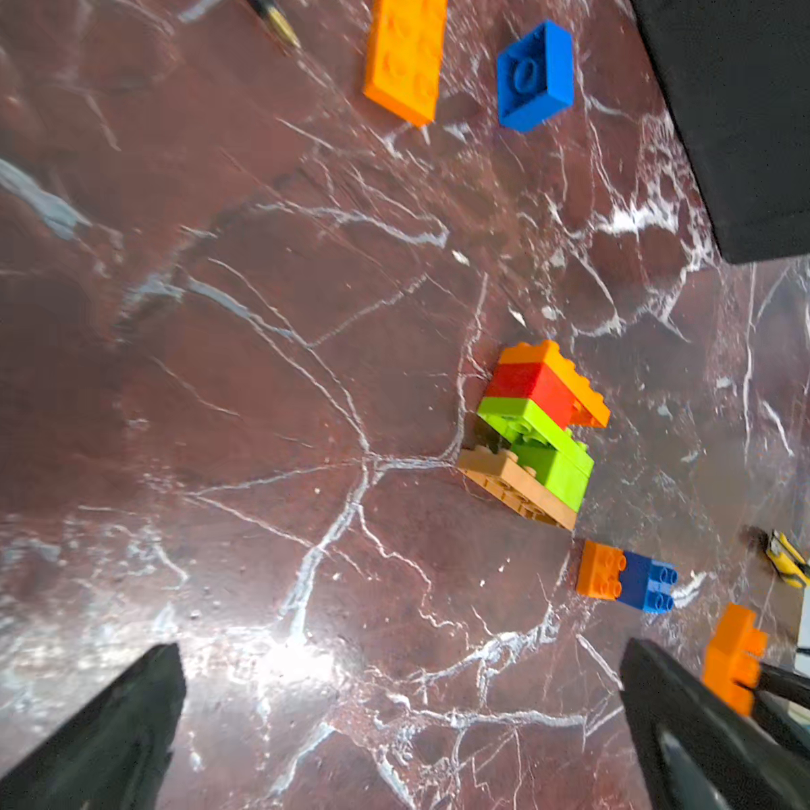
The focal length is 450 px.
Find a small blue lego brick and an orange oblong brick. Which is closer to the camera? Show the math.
Small blue lego brick: at (534, 65), depth ≈ 22.2 cm
Orange oblong brick: at (733, 670), depth ≈ 17.7 cm
Compare the depths: 17.7 < 22.2
Answer: orange oblong brick
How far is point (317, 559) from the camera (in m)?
0.187
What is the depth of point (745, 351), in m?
0.449
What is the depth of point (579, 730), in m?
0.304
